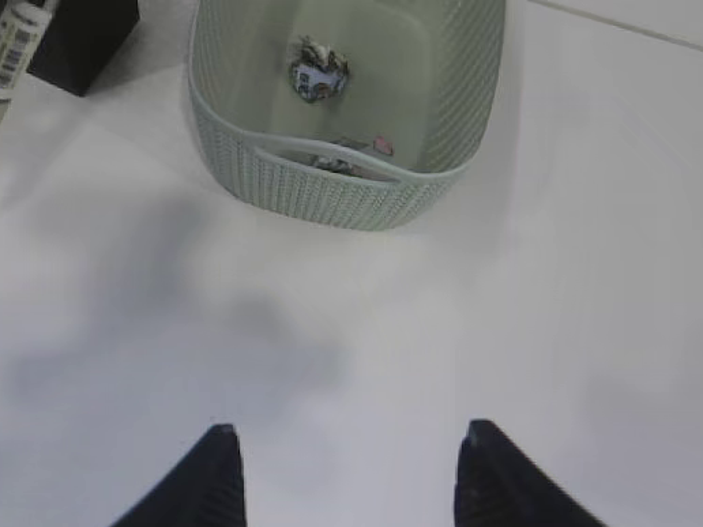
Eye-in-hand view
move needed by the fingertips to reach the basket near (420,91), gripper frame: Right: 5.5 centimeters, up: 1.6 centimeters and forward: 36.1 centimeters.
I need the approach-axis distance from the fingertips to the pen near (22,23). 16.0 centimeters.
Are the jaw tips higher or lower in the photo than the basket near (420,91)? Lower.
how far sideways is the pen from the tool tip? Left: 11.1 centimeters.
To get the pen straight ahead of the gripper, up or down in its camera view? Up.
